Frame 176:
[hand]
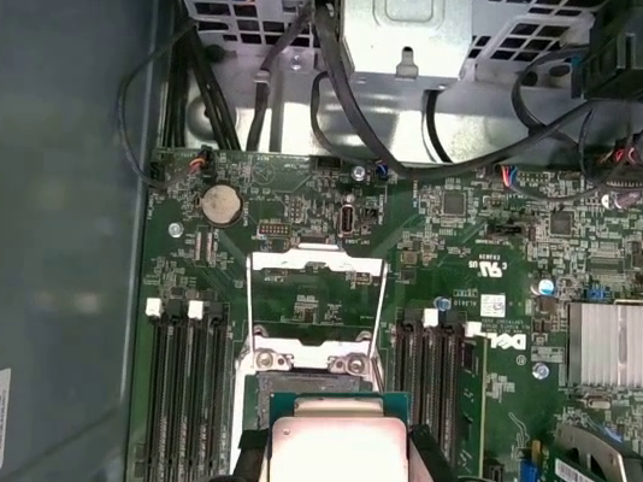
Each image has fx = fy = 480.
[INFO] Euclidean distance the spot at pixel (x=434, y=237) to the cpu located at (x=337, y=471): 0.143 meters
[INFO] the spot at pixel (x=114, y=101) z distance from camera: 0.210 meters
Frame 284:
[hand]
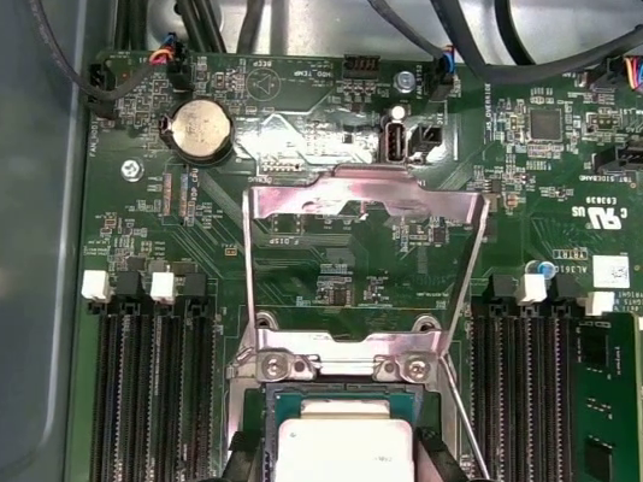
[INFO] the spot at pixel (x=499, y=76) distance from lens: 0.163 meters
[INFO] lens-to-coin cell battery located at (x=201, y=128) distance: 0.161 meters
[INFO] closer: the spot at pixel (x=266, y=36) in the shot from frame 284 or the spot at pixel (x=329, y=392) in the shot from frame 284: the spot at pixel (x=329, y=392) in the shot from frame 284
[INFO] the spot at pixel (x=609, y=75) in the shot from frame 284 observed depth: 0.169 meters
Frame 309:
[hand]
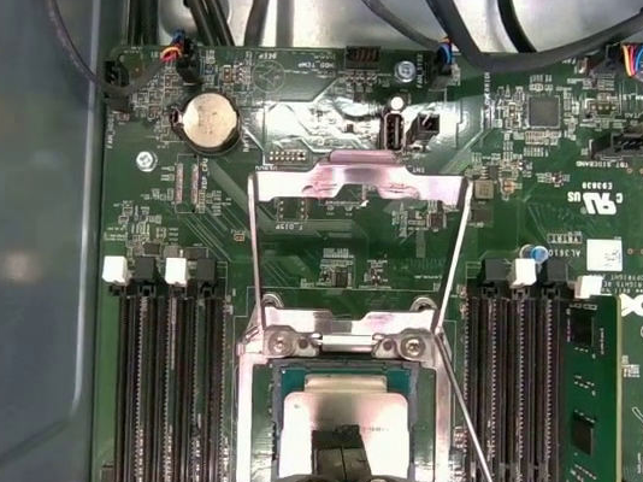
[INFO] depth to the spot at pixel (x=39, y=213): 0.138 meters
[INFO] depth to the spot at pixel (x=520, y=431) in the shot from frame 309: 0.167 meters
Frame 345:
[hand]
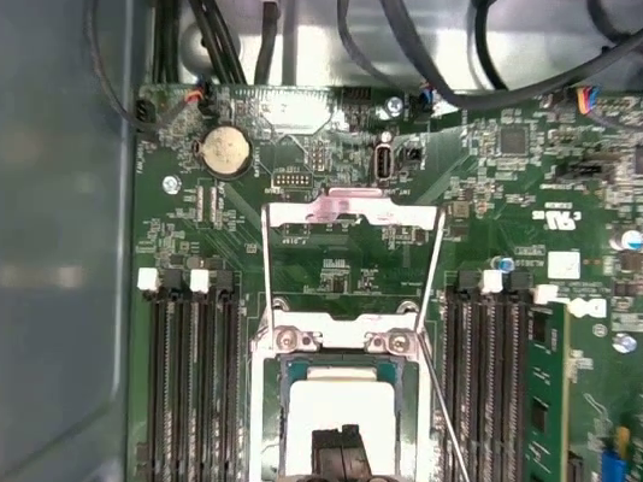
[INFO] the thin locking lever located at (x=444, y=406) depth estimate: 0.199 meters
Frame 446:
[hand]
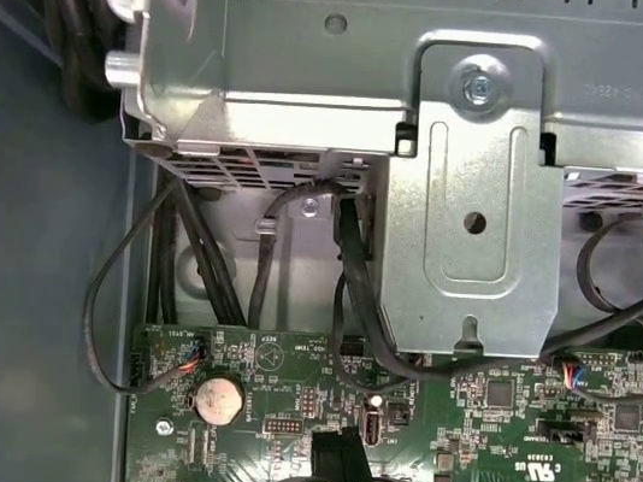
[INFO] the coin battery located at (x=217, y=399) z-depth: 0.200 meters
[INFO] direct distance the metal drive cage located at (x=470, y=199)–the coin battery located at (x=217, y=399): 0.135 meters
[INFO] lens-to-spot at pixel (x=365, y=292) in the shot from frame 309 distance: 0.173 meters
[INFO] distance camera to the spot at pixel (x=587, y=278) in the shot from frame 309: 0.154 meters
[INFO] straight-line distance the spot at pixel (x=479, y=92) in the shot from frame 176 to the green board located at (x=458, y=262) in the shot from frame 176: 0.102 meters
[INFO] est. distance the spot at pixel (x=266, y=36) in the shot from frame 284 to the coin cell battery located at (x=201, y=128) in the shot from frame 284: 0.054 meters
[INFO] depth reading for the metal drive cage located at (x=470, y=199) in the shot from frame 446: 0.130 meters
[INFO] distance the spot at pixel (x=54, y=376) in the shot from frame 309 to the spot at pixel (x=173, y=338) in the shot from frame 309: 0.039 meters
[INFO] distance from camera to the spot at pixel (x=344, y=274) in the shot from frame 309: 0.174 meters
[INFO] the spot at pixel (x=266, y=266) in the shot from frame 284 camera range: 0.162 meters
